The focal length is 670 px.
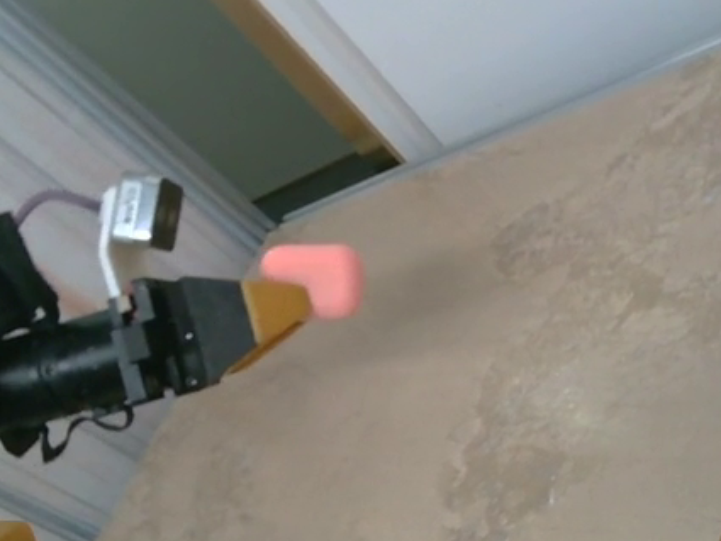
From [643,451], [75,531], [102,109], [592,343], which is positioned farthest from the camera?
[102,109]

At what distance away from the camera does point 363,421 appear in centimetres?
52.3

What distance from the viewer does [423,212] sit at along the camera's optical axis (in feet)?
2.220

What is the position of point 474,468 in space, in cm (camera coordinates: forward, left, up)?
(40.9, -7.2, -12.5)

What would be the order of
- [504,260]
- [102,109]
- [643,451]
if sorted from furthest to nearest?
1. [102,109]
2. [504,260]
3. [643,451]

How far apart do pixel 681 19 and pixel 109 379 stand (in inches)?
22.52

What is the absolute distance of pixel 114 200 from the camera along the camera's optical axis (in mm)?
379

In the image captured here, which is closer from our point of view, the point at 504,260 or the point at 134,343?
the point at 134,343

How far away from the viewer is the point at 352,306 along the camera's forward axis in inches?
15.08

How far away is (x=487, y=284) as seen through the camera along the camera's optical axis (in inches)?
20.61

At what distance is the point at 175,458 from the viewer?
71.3 cm

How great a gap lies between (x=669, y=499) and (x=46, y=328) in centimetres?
34.7

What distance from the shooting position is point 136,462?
83.7 cm

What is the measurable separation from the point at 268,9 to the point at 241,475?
1.718ft

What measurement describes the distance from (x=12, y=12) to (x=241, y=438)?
59.2cm

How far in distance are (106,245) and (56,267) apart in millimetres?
504

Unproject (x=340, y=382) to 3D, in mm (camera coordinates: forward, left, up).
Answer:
(583, 18, -99)

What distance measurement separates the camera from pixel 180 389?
0.370m

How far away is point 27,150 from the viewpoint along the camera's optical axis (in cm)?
82.9

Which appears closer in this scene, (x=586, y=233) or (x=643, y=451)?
(x=643, y=451)

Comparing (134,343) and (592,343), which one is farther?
(592,343)

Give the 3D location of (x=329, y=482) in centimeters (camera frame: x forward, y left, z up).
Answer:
(50.3, 2.3, -16.4)

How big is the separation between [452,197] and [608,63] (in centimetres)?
21.0
